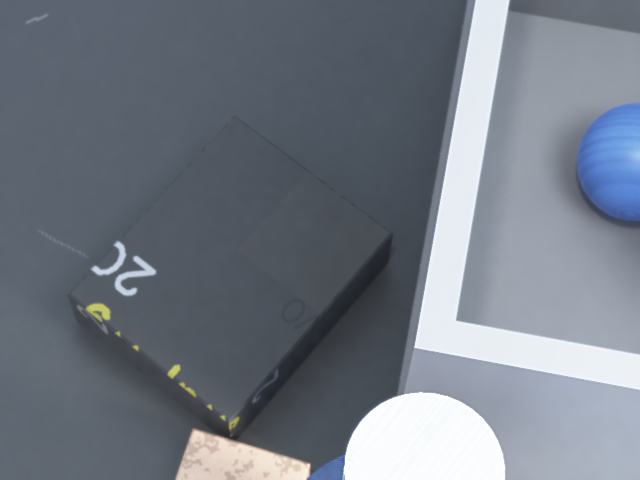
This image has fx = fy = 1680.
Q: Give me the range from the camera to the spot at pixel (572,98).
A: about 600 mm
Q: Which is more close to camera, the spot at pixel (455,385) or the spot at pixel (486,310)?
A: the spot at pixel (455,385)
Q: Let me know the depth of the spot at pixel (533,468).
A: about 461 mm
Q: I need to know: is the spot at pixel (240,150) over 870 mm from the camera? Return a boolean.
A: false
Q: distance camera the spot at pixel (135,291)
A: about 543 mm
